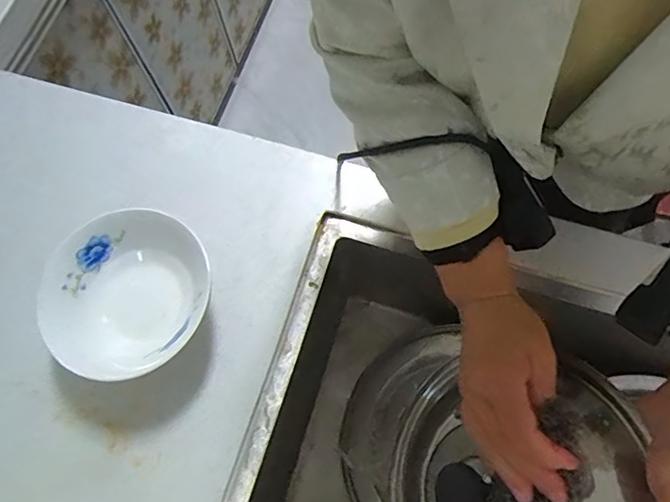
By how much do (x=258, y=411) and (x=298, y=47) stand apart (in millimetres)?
1353

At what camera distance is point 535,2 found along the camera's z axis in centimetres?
22.4

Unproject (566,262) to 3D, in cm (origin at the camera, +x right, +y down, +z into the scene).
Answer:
(25.1, 1.3, 56.3)

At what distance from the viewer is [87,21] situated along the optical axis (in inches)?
34.40

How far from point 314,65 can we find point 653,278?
1380 millimetres

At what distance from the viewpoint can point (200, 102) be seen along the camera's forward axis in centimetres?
137.4

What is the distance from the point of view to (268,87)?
155.1cm

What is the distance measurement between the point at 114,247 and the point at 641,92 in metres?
0.455

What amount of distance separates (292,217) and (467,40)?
12.93 inches

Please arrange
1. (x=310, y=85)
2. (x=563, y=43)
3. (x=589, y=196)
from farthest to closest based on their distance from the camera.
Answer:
(x=310, y=85), (x=589, y=196), (x=563, y=43)

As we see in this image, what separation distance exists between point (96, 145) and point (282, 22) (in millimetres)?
1224

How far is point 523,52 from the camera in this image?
0.250m

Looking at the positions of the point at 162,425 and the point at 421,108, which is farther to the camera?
the point at 162,425

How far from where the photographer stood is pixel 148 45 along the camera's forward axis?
107.5cm

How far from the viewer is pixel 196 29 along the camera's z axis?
1.232 m

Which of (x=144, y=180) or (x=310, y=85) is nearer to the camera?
(x=144, y=180)

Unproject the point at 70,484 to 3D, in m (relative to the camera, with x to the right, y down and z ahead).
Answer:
(-0.247, 0.217, 0.483)

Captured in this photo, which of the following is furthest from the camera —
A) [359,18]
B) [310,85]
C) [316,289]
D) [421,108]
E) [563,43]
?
[310,85]

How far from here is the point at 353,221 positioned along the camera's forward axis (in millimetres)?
566

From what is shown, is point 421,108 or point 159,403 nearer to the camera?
point 421,108

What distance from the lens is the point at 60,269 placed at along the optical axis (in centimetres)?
48.9

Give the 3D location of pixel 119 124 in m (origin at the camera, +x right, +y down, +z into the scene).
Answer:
(-0.252, -0.148, 0.607)

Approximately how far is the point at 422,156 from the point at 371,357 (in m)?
0.419
